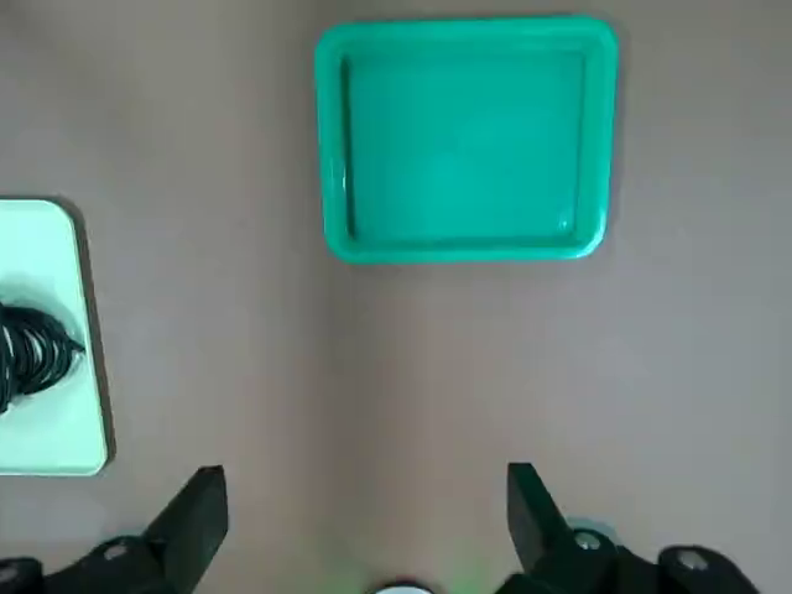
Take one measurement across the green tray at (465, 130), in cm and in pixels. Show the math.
Real size ≈ 33.5 cm
Edges: (319, 145), (611, 136)
Size in the image = sqrt((611 - 319)^2 + (145 - 136)^2) = 292 px
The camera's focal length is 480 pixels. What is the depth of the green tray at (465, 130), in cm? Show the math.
Distance from the camera = focal length * real size / size in the image = 480 * 33.5 / 292 = 55.1 cm
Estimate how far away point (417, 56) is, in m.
0.547
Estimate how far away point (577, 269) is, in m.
0.598
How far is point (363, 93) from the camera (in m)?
0.557
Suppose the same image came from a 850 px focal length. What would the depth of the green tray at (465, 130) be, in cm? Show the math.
Distance from the camera = focal length * real size / size in the image = 850 * 33.5 / 292 = 97.5 cm
